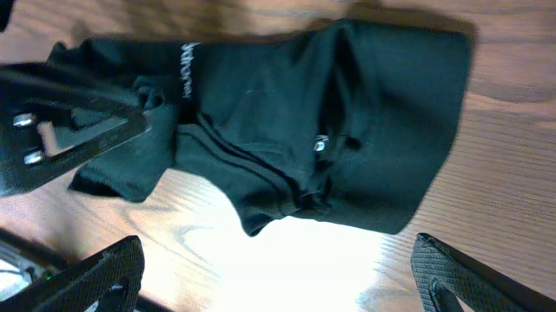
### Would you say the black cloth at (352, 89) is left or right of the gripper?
That's right.

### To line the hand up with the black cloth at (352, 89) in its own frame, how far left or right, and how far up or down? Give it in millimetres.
Shift 57 millimetres right and 28 millimetres up.

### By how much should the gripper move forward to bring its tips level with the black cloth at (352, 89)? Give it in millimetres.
Approx. 141 millimetres.

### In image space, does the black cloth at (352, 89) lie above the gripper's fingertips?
Yes.

